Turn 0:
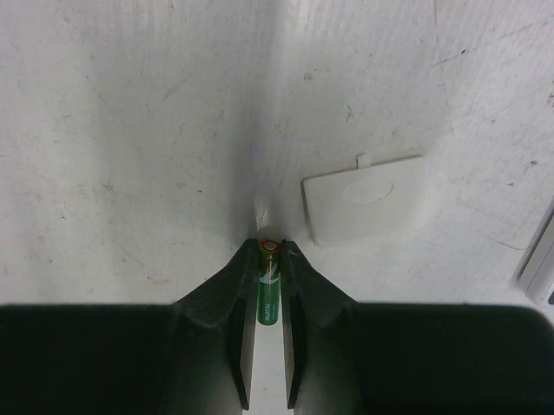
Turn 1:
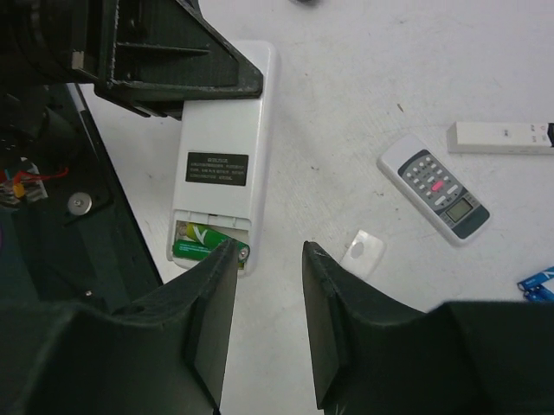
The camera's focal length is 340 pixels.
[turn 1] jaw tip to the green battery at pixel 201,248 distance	57 millimeters
